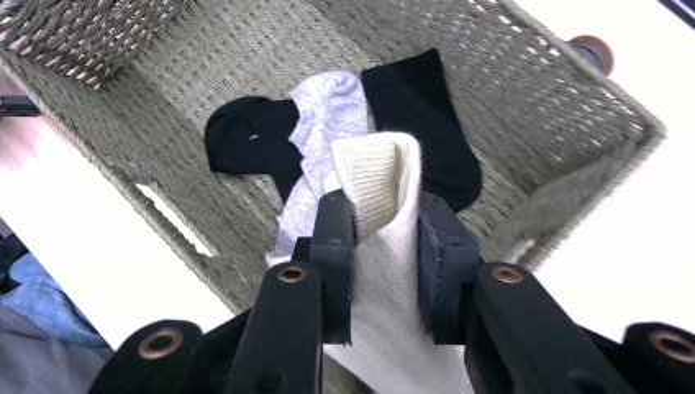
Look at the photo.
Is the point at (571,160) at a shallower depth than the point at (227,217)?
yes
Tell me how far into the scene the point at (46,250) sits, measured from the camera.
about 35.7 cm
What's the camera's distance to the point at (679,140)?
about 31.5 cm
